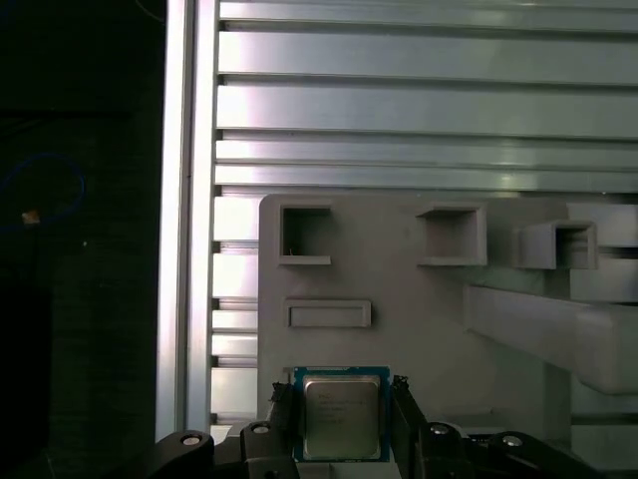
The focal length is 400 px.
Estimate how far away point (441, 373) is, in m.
0.271
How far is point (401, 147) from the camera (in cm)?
28.3
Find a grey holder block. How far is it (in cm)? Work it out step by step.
Pixel: (455, 224)
Edge pixels: (451, 201), (453, 265)
Span in pixels = sqrt((453 - 451)^2 + (265 - 201)^2) = 64 px
Real span: about 3.9 cm
Depth = focal length * real span / span in pixels = 400 * 3.9 / 64 = 24.4 cm
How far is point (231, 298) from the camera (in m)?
0.278
